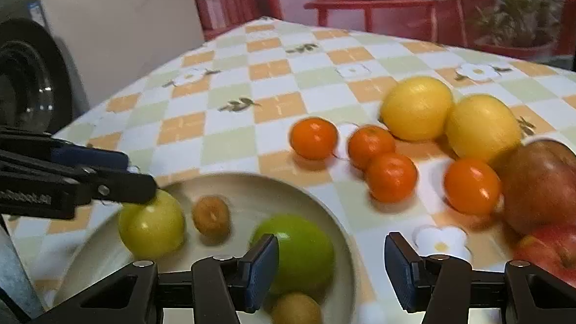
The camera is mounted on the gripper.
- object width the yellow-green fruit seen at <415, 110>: 5.4 centimetres
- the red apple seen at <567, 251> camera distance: 14.1 centimetres
